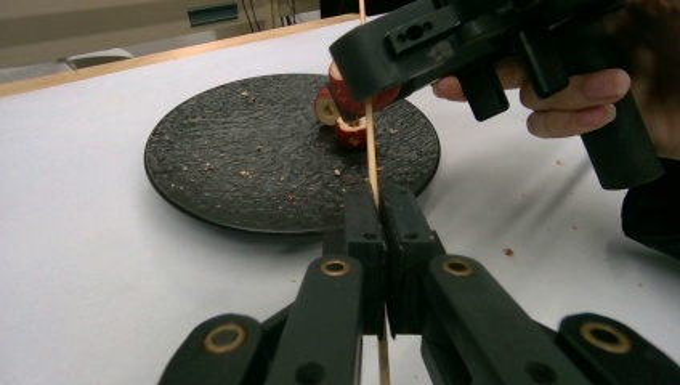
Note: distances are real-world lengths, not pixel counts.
<question>For the log: distance between pixel (457, 178) and pixel (106, 18)?</question>
<answer>About 143.6 centimetres</answer>
<question>How far from the camera would you say pixel (106, 18) is?</question>
<answer>About 120.4 centimetres</answer>
<question>Distance to pixel (156, 72) exceeds distance to pixel (457, 178) by how much?</question>
<answer>About 11.7 centimetres</answer>
<question>In this picture, how far from the camera is pixel (462, 141)?</question>
<answer>About 30.2 centimetres</answer>
<question>Could you estimate how far pixel (18, 305) is from the camera?</question>
<answer>About 17.0 centimetres</answer>
<question>Which is the more distant of pixel (225, 121) and pixel (242, 177)?</question>
<answer>Pixel (225, 121)</answer>
<question>Please determine how far apart pixel (462, 141) and pixel (18, 305) are.</question>
<answer>About 31.2 centimetres</answer>
